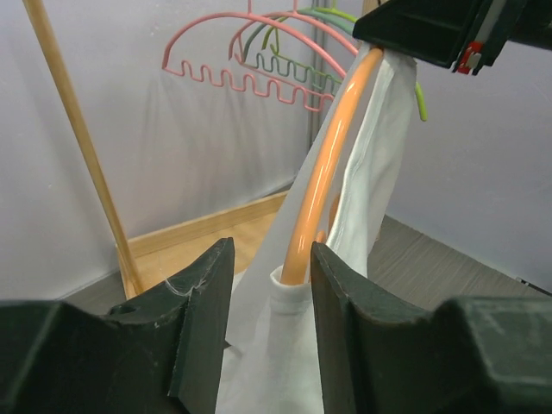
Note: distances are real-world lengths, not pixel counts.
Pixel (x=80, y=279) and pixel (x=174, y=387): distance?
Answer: About 775 mm, straight-line.
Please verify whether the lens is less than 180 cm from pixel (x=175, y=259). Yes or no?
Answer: yes
